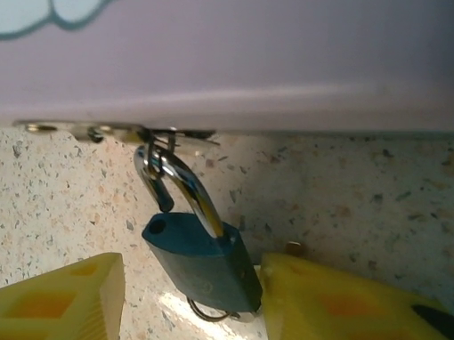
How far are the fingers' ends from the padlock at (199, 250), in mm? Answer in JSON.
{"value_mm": 23}
